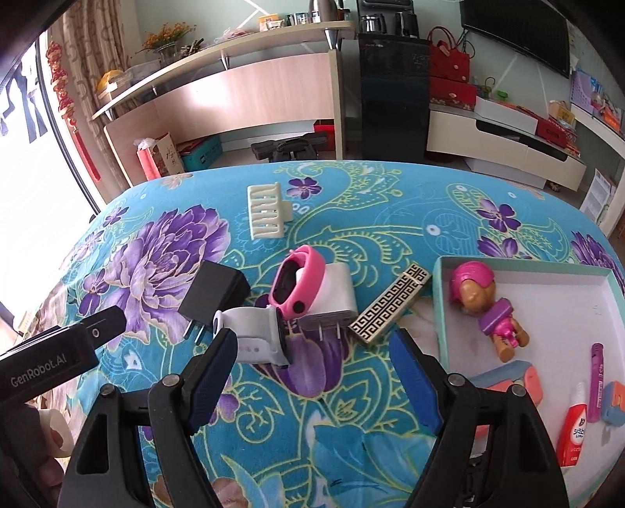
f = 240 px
the spot at pixel (316, 84) depth (from camera): 97.6 cm.
the teal-rimmed box seen at (440, 309) z distance from camera: 14.4 cm.
dist the spot at pixel (116, 180) to the spot at pixel (304, 402): 162.6 cm.
proximity winner the spot at pixel (289, 336) vs the spot at pixel (235, 410): The spot at pixel (235, 410).
estimated 3D distance, the spot at pixel (289, 336) to the teal-rimmed box seen at (440, 309): 11.1 cm.
